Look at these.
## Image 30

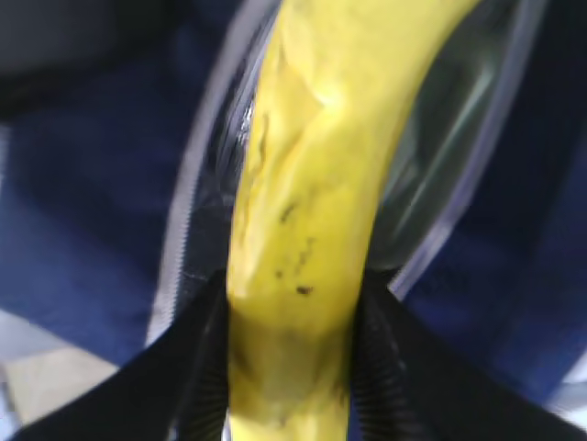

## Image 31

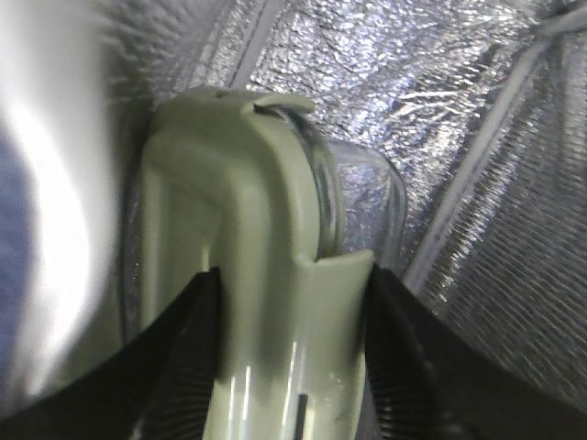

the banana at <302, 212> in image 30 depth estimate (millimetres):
90
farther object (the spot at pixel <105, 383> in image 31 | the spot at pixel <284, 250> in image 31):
spot at pixel <284, 250> in image 31
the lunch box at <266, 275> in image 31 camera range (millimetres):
106
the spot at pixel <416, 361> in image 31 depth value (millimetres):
76
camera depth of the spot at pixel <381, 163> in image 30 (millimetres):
91
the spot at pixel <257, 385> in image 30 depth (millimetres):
102
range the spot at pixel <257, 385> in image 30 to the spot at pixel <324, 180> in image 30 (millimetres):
49
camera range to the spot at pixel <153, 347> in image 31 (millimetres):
80
